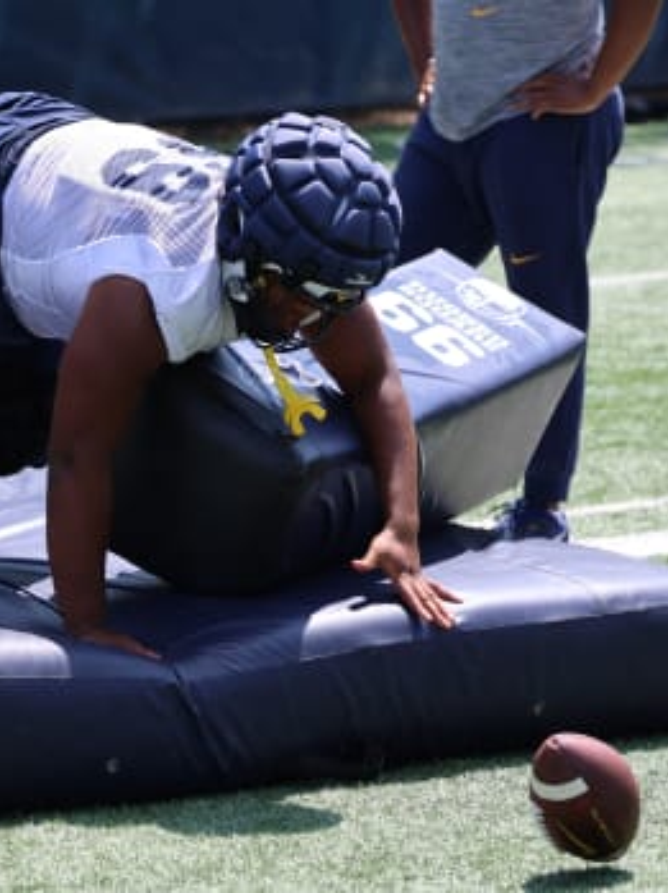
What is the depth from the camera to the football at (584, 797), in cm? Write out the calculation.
Opposite edges: (586, 734), (587, 861)
Real span across the line of sight ≈ 19.2 cm
Span in the image = √((587 - 586)² + (861 - 734)²) = 127 px
Focal length ≈ 5120 px
Distance from the camera = focal length × real span / span in the image = 5120 × 19.2 / 127 = 774.0 cm
